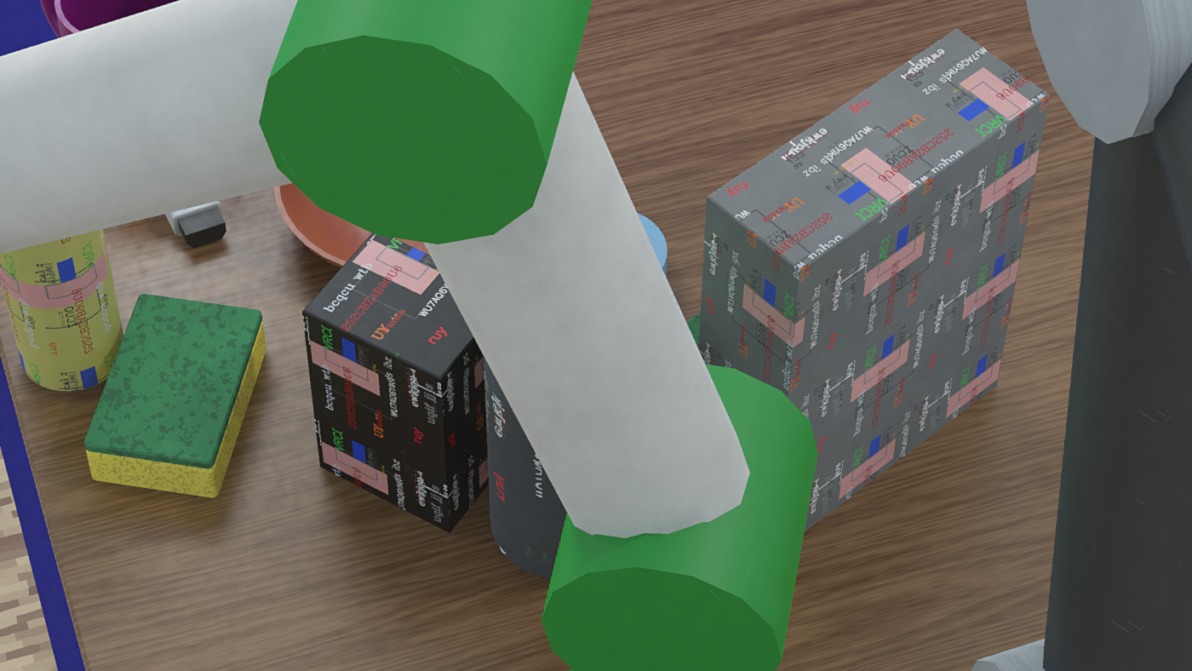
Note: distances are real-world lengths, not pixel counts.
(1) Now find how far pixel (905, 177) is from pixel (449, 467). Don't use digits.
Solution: twenty-six centimetres
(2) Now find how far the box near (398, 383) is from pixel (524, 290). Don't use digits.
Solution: thirty-three centimetres
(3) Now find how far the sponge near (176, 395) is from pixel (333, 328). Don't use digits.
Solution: thirteen centimetres
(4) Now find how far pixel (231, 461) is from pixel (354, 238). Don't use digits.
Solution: fifteen centimetres
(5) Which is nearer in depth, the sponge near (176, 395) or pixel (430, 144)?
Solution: pixel (430, 144)
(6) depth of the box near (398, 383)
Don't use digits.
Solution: one hundred thirty centimetres
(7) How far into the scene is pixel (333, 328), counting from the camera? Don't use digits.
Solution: one hundred twenty-nine centimetres
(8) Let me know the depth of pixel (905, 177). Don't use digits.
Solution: one hundred twenty-three centimetres
